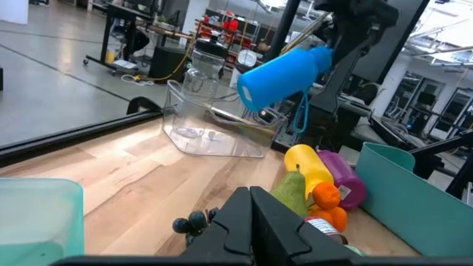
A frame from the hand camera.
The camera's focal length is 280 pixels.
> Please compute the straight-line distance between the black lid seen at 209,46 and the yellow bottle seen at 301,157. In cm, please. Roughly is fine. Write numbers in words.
Twenty-nine centimetres.
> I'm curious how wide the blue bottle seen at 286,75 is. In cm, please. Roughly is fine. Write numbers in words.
Seven centimetres.
